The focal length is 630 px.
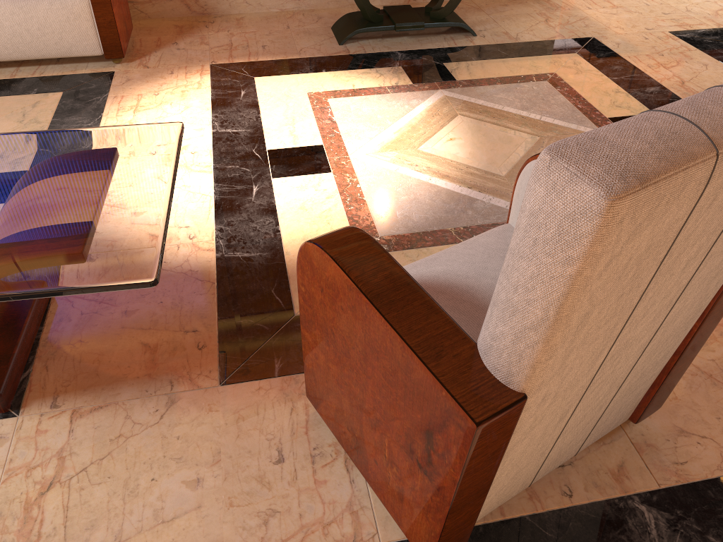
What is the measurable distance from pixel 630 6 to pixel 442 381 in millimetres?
4191

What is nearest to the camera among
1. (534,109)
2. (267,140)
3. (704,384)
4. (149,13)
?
(704,384)

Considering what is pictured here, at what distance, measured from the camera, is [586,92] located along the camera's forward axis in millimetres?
3165

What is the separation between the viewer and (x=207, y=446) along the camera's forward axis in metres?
1.52

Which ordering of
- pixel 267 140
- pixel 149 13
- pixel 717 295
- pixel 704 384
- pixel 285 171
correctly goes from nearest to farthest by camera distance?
pixel 717 295, pixel 704 384, pixel 285 171, pixel 267 140, pixel 149 13

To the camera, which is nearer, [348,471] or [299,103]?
[348,471]

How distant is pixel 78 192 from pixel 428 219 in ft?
3.95

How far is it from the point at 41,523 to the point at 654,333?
133cm

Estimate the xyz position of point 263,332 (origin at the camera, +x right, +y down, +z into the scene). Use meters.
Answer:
(-0.29, 0.25, 1.82)

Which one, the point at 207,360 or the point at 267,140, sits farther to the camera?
the point at 267,140

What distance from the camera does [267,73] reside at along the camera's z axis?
3347 millimetres

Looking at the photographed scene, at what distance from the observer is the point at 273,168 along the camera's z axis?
2.56 meters

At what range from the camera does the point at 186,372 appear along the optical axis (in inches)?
67.1

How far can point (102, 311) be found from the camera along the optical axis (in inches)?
74.5

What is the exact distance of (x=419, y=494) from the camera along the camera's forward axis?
116 centimetres

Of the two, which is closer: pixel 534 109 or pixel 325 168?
pixel 325 168

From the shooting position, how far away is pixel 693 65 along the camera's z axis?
345cm

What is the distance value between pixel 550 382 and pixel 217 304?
1207mm

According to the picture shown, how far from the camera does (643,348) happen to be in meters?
1.15

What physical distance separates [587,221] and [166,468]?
118 cm

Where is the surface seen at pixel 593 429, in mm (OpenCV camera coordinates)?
(504, 399, 1360)

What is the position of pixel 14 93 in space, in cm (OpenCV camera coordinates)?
(-174, -76, 314)

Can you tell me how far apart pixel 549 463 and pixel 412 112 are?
1.99m
